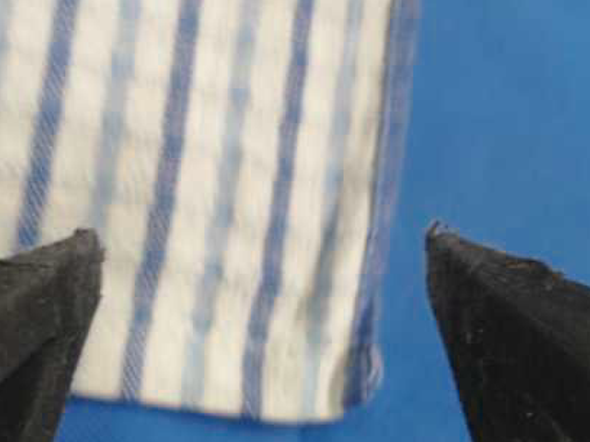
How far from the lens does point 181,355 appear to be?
0.210m

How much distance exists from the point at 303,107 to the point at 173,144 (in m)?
0.034

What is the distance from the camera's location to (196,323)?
21.2 centimetres

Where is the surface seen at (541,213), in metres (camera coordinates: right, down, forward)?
(0.065, -0.002, 0.248)

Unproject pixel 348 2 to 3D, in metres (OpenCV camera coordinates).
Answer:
(0.014, -0.055, 0.234)

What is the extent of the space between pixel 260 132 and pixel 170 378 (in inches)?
2.45

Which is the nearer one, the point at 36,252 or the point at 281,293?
the point at 36,252

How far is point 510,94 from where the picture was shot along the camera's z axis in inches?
9.78

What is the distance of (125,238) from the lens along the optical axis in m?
0.210

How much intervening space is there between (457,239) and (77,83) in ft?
0.326

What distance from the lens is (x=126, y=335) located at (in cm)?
20.7

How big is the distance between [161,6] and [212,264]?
6.2cm

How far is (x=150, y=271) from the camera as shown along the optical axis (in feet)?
0.690

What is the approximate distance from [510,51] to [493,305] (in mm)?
137

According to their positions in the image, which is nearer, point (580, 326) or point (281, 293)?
point (580, 326)

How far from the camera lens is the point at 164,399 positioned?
0.682 ft

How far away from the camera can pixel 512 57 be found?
0.819 feet

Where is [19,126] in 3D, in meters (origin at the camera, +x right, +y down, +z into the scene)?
(-0.061, -0.021, 0.203)

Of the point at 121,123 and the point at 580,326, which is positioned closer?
the point at 580,326

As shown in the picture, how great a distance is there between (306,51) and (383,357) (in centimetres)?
7.8

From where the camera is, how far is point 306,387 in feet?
0.722
